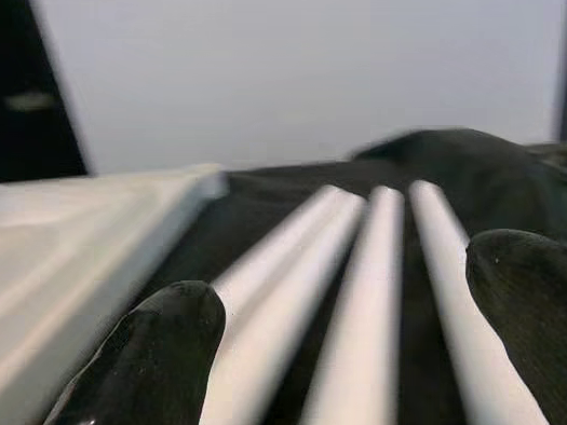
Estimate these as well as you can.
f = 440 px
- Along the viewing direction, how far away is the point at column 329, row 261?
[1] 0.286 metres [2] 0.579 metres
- 1
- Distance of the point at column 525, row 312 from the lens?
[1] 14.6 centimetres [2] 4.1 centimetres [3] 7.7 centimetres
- 3
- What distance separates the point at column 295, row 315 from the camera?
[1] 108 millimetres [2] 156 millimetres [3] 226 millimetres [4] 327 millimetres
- 3
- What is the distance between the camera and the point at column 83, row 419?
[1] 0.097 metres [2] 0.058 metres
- 2
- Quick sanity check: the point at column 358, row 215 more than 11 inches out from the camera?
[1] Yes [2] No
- 1
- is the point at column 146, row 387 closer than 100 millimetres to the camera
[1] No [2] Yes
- 2
